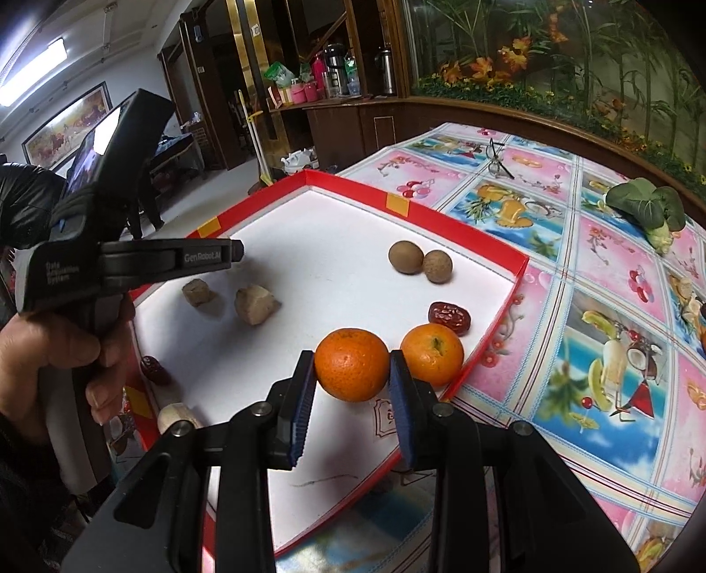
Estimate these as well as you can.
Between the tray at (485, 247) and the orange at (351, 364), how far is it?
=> 14.2 cm
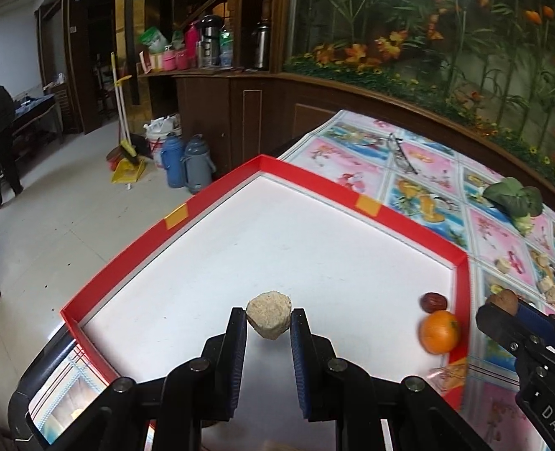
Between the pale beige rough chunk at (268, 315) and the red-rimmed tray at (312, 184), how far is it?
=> 18.6 cm
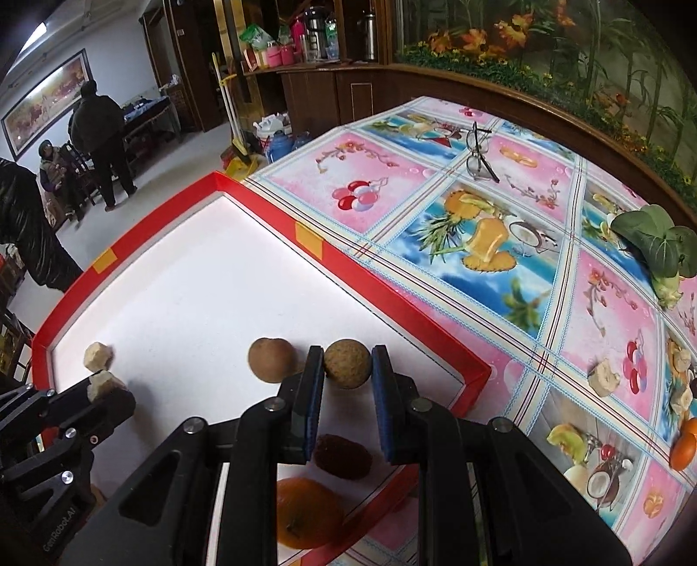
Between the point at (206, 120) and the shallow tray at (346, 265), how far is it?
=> 358.7 cm
